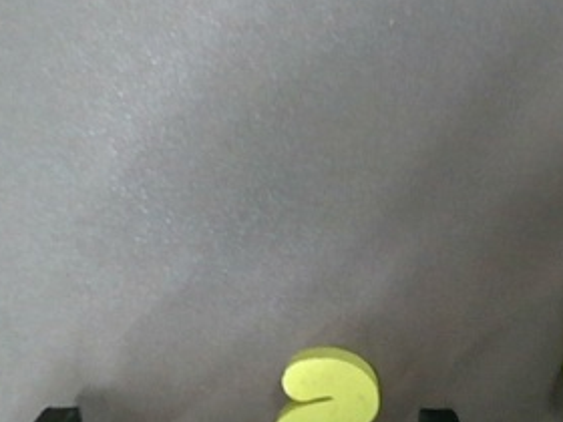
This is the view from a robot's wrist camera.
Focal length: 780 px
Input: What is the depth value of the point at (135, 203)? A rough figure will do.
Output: ~158mm
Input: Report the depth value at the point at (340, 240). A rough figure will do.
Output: ~155mm
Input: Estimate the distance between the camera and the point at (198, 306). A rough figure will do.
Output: ~160mm
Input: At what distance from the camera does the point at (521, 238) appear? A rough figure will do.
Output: ~152mm
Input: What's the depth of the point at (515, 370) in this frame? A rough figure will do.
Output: ~156mm
